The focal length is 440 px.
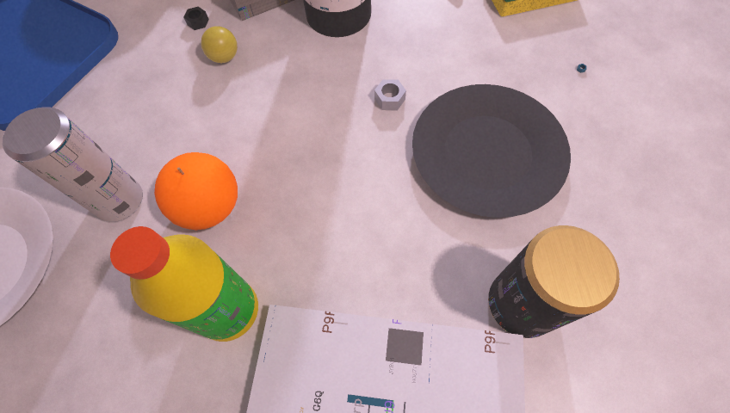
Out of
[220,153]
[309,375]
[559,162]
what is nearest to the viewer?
[309,375]

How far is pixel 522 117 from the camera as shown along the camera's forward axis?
49.9 cm

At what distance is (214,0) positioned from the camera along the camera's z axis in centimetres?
60.3

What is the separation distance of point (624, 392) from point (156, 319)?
1.432 ft

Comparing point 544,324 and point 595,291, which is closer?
point 595,291

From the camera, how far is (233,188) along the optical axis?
433mm

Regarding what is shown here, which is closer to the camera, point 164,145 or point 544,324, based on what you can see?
point 544,324

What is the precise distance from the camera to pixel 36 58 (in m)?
0.56

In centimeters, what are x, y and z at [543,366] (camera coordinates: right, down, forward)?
(16.2, 14.5, 39.6)

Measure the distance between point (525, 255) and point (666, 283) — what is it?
8.30 inches

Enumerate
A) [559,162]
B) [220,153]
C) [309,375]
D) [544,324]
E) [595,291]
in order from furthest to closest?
[220,153]
[559,162]
[309,375]
[544,324]
[595,291]

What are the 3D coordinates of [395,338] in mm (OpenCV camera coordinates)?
(27, 118, 390)

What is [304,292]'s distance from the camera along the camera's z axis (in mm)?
430

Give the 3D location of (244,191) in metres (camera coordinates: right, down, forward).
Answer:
(-0.133, -0.017, 0.478)

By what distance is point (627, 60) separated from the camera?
1.778 ft

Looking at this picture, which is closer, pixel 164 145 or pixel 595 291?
pixel 595 291

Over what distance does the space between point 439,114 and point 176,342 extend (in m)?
0.36

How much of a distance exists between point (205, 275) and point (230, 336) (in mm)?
119

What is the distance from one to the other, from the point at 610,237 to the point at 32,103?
68.1 centimetres

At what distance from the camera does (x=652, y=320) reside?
41.1cm

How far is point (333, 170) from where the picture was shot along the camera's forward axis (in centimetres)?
48.6

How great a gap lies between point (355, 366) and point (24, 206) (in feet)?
1.26

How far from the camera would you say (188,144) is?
505 mm
